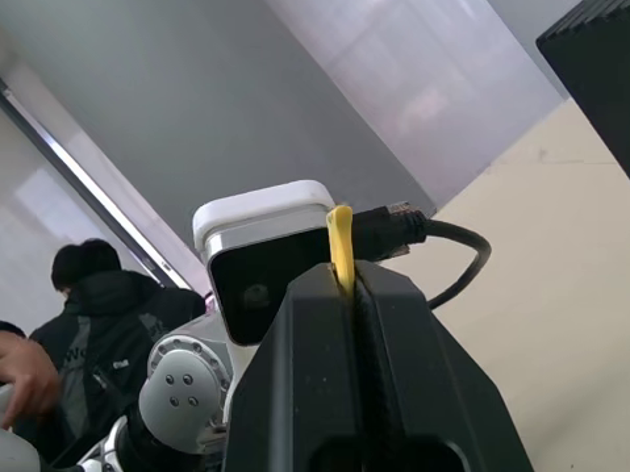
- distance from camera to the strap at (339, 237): 94 millimeters
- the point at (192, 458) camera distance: 287 millimeters
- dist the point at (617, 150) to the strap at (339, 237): 144 millimeters
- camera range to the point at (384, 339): 67 millimeters
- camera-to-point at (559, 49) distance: 177 millimeters
